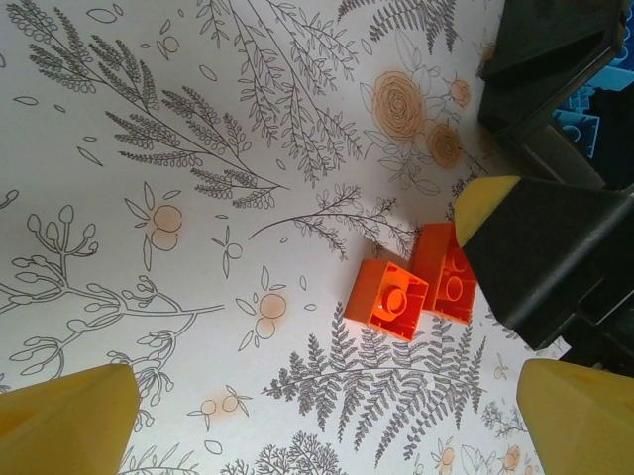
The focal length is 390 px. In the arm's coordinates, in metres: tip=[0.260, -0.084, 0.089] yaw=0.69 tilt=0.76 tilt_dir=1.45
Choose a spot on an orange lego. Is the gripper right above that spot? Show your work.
Orange lego: at (386, 299)
Going straight down, the gripper lands at: (219, 330)
Error right in the picture ≈ 0.077 m
Error up in the picture ≈ 0.008 m
Picture right, in the arm's axes = (cos(yaw), sin(yaw)) = (cos(0.69), sin(0.69)) = (0.771, 0.637)
Picture up, in the arm's axes = (-sin(yaw), cos(yaw)) = (-0.637, 0.771)
Move = error right · picture right + error up · picture up = 0.077 · (0.771, 0.637) + 0.008 · (-0.637, 0.771) = (0.054, 0.055) m
Goal = tip + move = (0.260, -0.084) + (0.054, 0.055) = (0.314, -0.029) m
Length of the move = √(0.054² + 0.055²) = 0.077 m
Lined up (within 0.02 m)? 0.077 ≥ 0.02, so no
